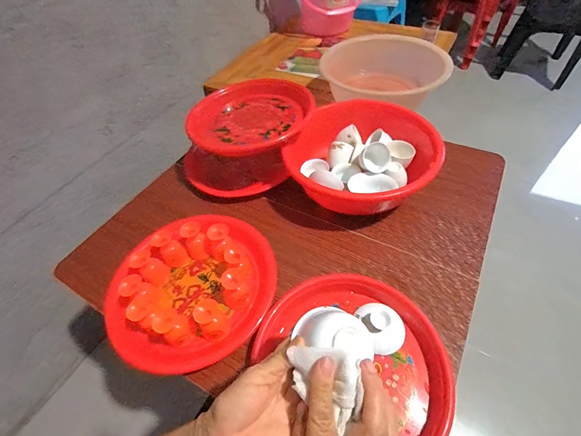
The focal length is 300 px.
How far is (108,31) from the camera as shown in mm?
733

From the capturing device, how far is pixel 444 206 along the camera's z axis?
1.762ft

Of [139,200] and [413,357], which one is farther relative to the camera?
[139,200]

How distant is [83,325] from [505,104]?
96.44 inches

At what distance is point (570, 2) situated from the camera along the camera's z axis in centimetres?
159.0

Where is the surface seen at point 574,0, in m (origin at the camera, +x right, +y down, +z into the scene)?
(1.505, -1.152, 1.585)

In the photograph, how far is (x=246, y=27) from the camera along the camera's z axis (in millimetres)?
1126

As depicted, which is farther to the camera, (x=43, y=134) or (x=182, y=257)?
(x=43, y=134)

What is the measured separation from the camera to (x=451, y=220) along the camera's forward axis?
52.4 cm

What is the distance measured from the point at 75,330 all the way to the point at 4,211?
0.437 metres

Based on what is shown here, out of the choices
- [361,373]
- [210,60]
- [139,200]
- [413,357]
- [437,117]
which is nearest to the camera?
[361,373]

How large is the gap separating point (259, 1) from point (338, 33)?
32.5 cm

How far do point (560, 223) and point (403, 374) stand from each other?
1.980 metres

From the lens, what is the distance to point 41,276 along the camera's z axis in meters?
0.779

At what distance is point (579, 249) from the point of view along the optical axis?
151.4 centimetres

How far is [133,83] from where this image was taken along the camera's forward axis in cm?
81.9

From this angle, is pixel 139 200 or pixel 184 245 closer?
pixel 184 245

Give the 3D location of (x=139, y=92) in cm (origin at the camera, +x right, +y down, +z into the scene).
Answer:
(-42.7, -35.5, 84.7)

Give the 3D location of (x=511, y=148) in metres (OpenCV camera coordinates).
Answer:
(1.607, -0.503, 2.173)

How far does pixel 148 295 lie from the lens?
459 mm

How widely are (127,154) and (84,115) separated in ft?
0.475

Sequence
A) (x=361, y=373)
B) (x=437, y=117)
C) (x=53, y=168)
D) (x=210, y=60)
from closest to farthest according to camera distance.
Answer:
(x=361, y=373) < (x=53, y=168) < (x=210, y=60) < (x=437, y=117)

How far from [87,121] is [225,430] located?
2.643ft
